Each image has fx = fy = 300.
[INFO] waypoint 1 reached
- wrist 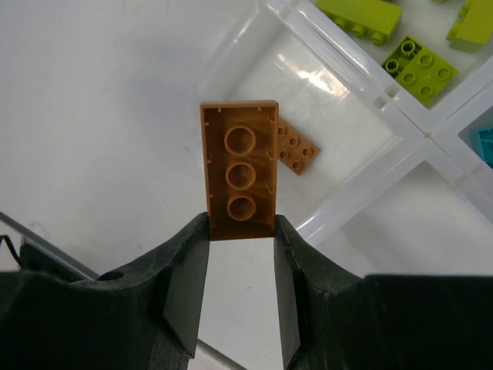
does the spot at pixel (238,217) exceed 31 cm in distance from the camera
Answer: No.
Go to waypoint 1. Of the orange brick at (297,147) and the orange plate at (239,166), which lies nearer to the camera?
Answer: The orange plate.
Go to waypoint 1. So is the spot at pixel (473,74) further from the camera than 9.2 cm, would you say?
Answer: Yes.
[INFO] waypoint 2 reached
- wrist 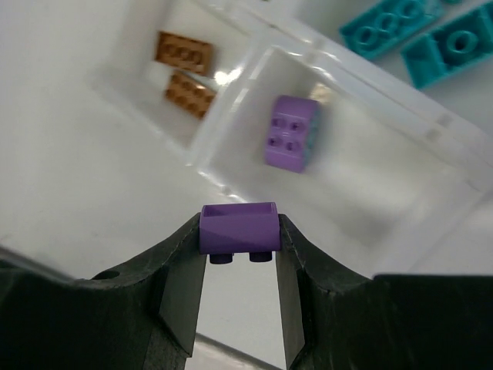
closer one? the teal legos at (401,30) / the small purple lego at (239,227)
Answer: The small purple lego.
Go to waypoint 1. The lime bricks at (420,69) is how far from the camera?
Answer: Approx. 22.6 cm.
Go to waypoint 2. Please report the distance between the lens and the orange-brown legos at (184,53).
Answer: Approx. 30.6 cm.
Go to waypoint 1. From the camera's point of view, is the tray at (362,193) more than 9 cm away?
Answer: Yes.
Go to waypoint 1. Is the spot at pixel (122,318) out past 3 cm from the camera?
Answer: Yes.
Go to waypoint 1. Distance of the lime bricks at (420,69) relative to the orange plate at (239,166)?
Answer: Approx. 18.1 cm.
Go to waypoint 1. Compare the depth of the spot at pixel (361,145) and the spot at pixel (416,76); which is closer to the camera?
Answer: The spot at pixel (416,76).
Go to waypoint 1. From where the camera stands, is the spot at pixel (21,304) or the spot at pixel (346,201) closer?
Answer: The spot at pixel (21,304).
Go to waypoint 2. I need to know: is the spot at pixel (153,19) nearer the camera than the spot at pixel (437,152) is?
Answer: No.
